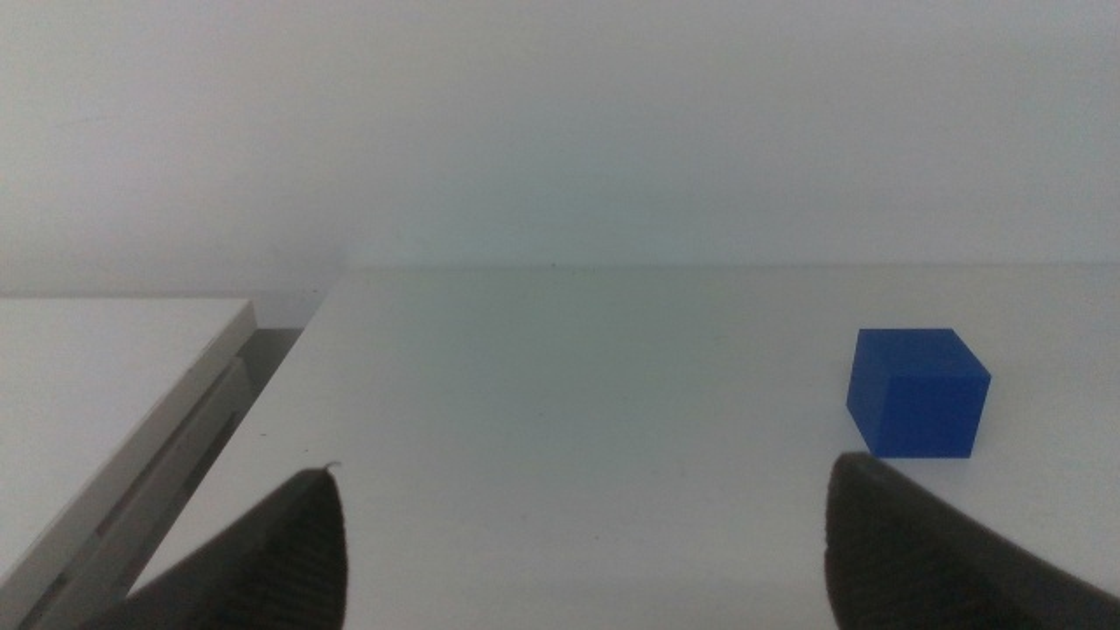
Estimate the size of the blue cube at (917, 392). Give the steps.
True size ≈ 6.8 cm
Edge pixels: (849, 392), (986, 392)
Size in pixels = 986 − 849 = 137 px
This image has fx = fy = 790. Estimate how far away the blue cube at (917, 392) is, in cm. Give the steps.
Distance from the camera = focal length × true size / size in pixels = 790 × 6.8 / 137 = 39.2 cm
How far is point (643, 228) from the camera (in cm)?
63.0
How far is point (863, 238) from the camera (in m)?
0.627
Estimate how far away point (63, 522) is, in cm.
38.6
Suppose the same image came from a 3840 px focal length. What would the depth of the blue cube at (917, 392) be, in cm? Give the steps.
Distance from the camera = focal length × true size / size in pixels = 3840 × 6.8 / 137 = 190.6 cm
